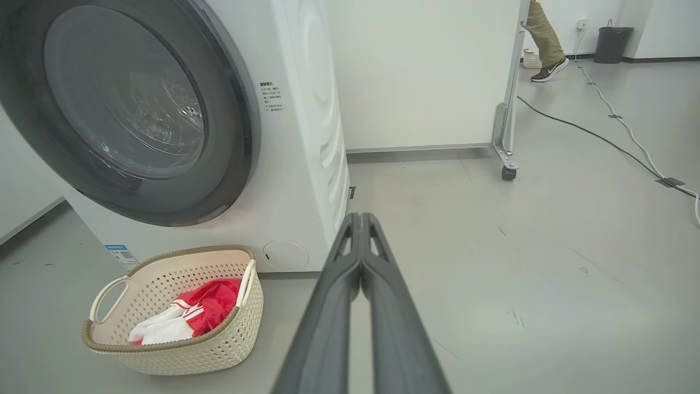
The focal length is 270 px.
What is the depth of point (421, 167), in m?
1.112
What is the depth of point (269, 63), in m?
0.404
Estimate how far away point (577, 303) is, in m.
0.541
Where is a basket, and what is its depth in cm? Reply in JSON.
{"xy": [180, 352], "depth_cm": 46.1}
